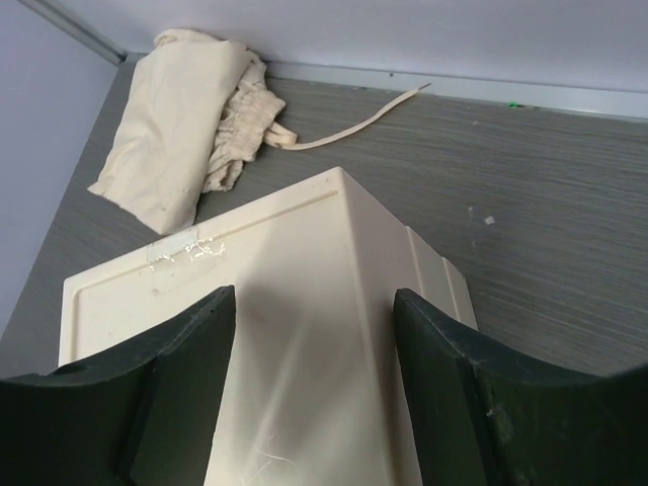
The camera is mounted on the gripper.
Q1. Reading the picture downward from its upper edge, which comes last, the loose drawstring at (360, 127) or the chest at (304, 263)?
A1. The chest.

Q2. If something moved straight from the lens to each object at the same pace, which trip, to the chest at (304, 263) or the loose drawstring at (360, 127), would be quicker?
A2. The chest.

Q3. To make 'the loose drawstring at (360, 127) is ___ the camera than the chest at (304, 263)' true, which would you put in the blank, farther from or closer to?
A3. Farther from.

Q4. If someone wants the gripper to touch the loose drawstring at (360, 127), which way, left or right, should they move it in the camera's view?
A4. Right.

Q5. Going from the bottom of the image toward the top, which do you get to later: the loose drawstring at (360, 127) or the chest at (304, 263)?
A5. The loose drawstring.

